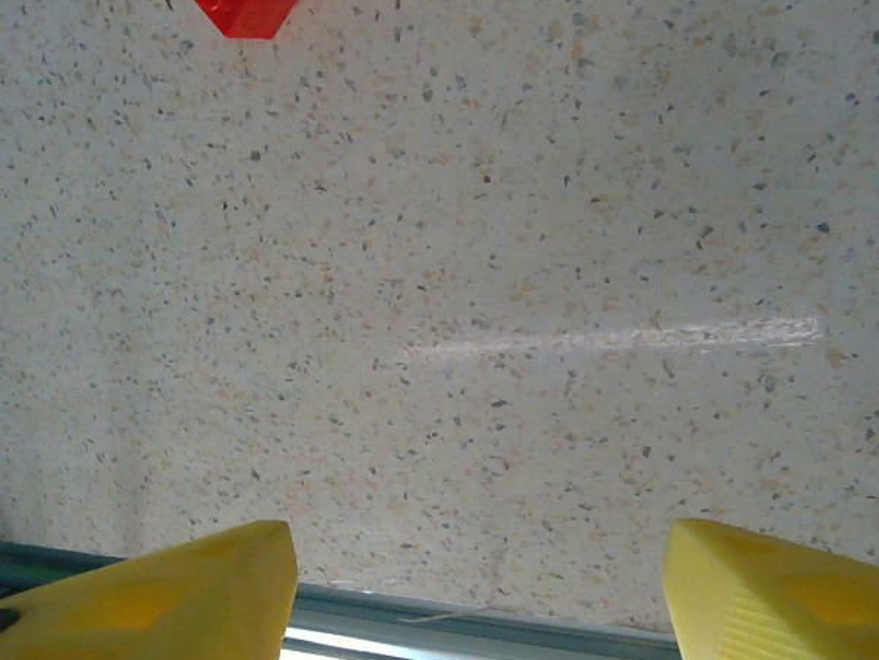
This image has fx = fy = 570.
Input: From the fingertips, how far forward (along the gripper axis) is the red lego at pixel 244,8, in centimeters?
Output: Around 9.3 centimeters
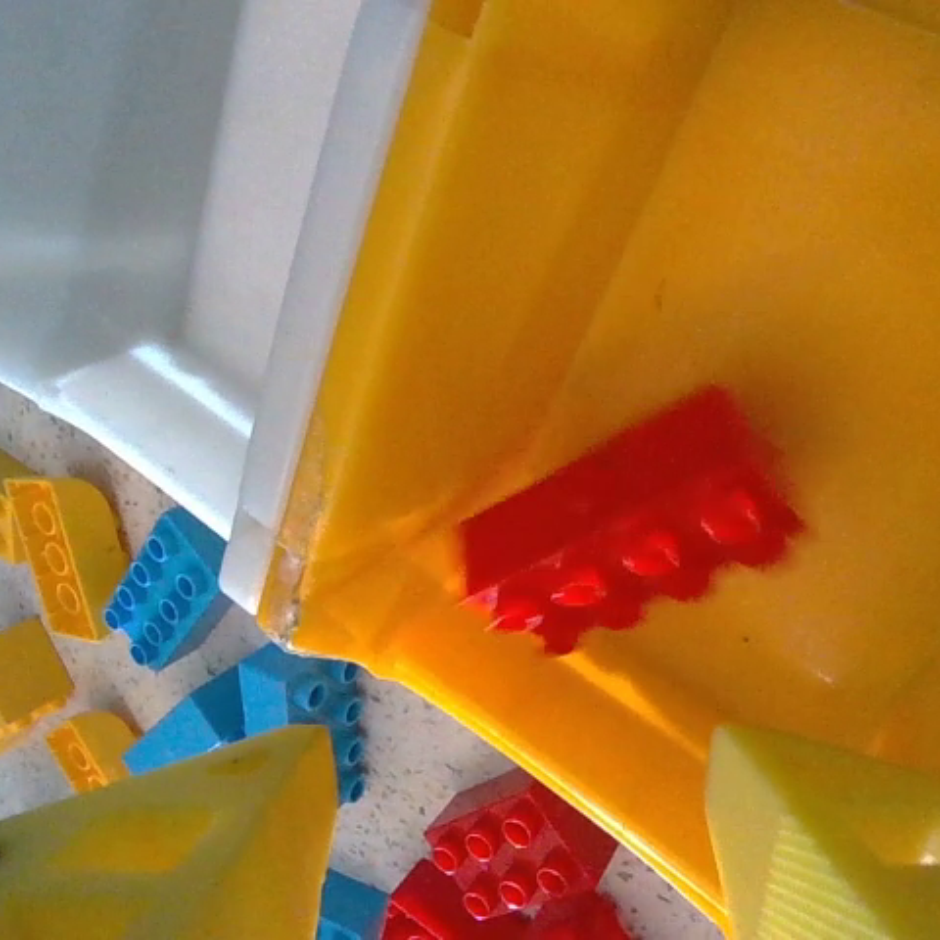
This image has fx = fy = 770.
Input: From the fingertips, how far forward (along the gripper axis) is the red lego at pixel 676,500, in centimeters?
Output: Around 5.2 centimeters
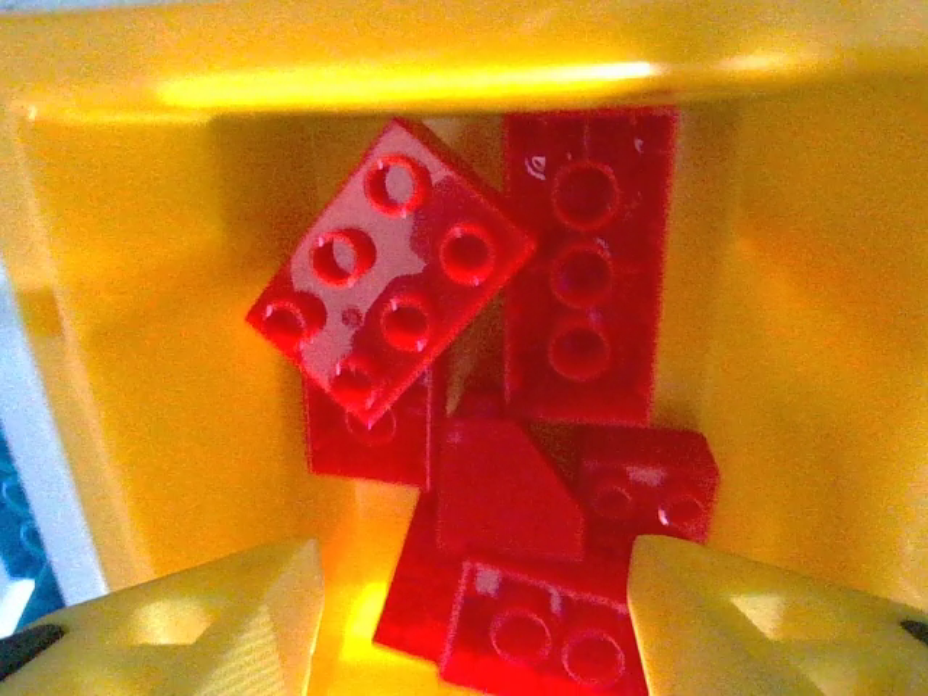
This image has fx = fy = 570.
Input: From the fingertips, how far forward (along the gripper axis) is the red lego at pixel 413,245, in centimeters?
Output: Around 2.6 centimeters
